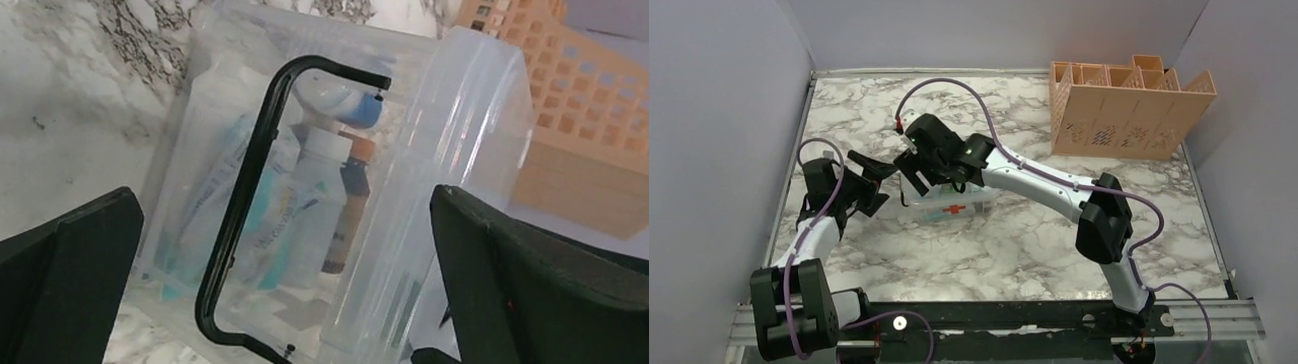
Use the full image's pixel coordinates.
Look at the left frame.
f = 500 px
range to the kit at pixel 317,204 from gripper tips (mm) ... 116
